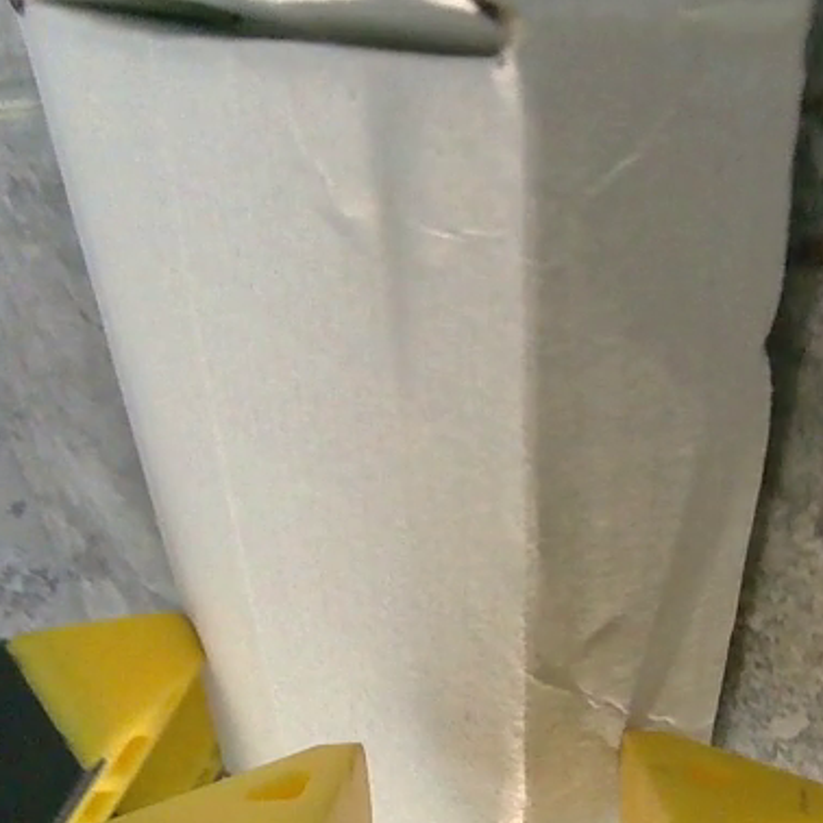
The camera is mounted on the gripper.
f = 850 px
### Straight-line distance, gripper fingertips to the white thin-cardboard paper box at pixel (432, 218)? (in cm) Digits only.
6.0

